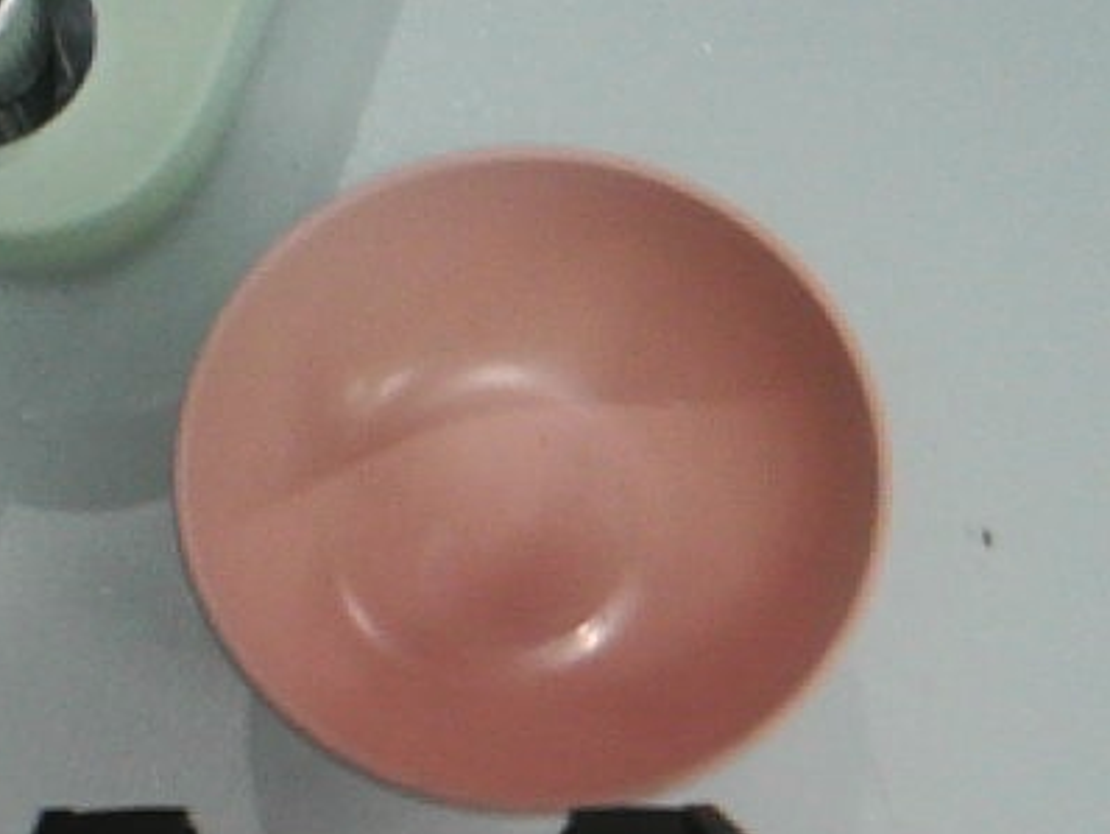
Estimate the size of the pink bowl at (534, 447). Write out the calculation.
Physical size ≈ 13.0 cm
Edges: (287, 237), (768, 718)
Size in the image = √((768 − 287)² + (718 − 237)²) = 680 px
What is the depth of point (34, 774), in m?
0.299
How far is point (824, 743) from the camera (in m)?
0.296
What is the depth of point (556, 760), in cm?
26.5
